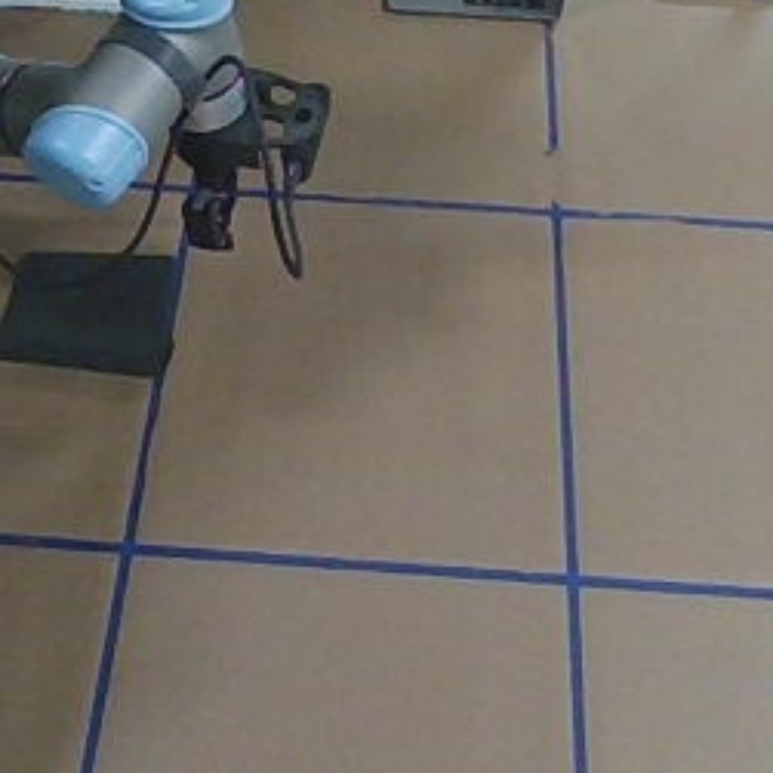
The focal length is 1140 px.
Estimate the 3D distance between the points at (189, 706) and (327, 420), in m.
0.283
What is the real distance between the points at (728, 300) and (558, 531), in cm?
31.9
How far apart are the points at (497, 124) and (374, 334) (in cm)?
31.2
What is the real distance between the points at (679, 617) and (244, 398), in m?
0.441
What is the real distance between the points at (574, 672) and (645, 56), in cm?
73.6
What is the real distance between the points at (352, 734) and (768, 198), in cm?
71.6
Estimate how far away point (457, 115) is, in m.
1.316
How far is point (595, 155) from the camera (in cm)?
128.5
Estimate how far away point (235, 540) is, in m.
1.027
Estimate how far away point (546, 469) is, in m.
1.065
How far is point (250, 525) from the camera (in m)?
1.034
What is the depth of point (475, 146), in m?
1.291
